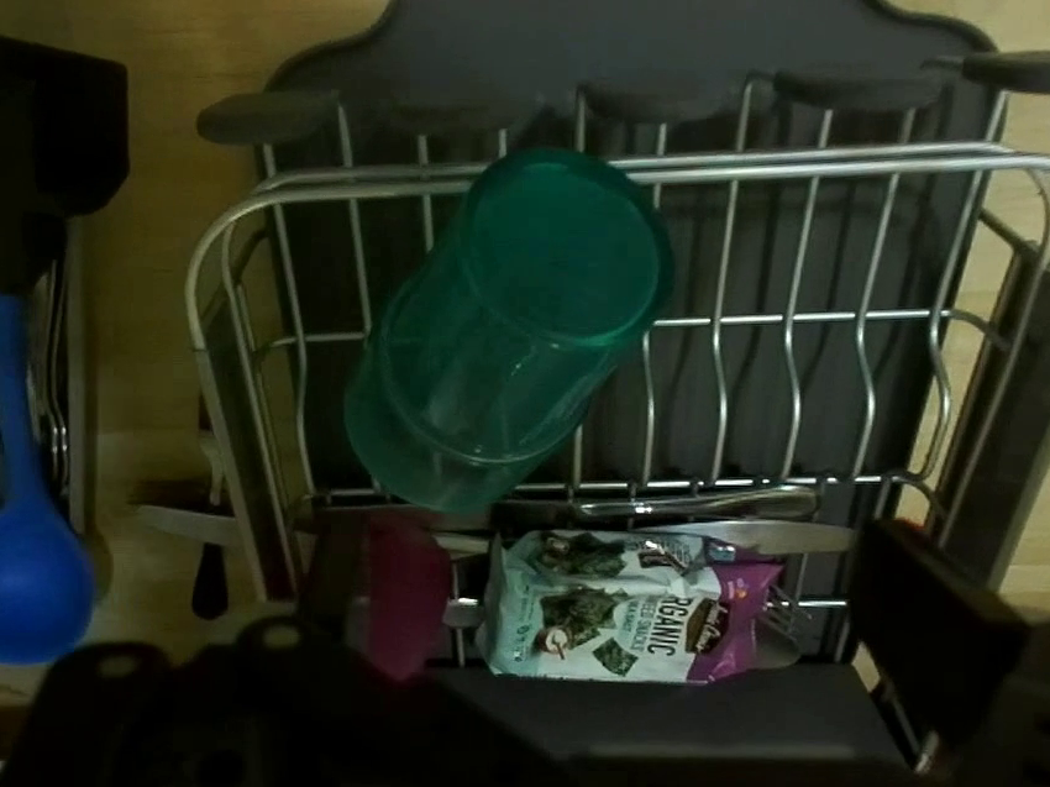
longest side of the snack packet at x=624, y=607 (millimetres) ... 136
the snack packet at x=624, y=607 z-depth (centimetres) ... 43.7
